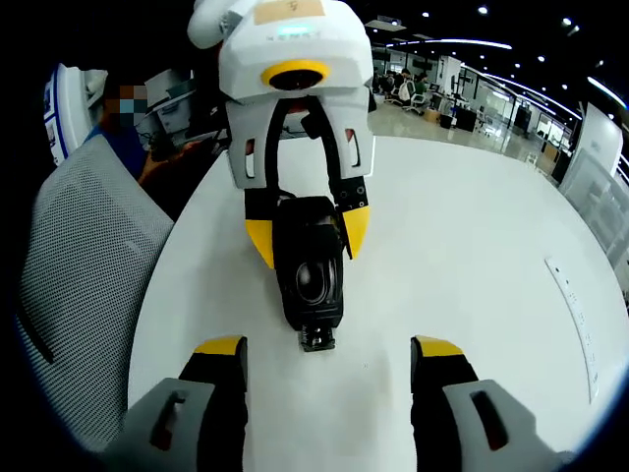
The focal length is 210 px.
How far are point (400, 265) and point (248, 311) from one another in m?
0.156

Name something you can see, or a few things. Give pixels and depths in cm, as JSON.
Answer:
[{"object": "hook", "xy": [316, 340], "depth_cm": 14.3}, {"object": "tape measure", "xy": [314, 266], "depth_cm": 12.3}]

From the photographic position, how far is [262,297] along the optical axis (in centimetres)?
18.3

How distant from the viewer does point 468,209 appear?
270 mm

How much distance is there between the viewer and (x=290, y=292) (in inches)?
5.12

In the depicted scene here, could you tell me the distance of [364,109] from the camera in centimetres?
11.3

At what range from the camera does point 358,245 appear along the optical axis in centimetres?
16.2

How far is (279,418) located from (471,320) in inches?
7.47

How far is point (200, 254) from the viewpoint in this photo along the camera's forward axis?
22.0 cm

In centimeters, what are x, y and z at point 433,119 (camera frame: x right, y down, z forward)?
(234.1, -255.0, 337.3)

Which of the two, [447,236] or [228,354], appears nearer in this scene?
[228,354]

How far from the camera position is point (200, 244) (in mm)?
231

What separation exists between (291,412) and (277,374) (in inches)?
1.32

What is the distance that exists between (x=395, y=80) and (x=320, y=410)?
590.2cm

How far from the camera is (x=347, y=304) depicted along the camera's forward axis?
0.583 ft

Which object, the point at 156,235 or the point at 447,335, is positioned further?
the point at 156,235

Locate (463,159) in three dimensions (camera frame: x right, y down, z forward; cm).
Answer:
(35.9, -20.7, 41.3)
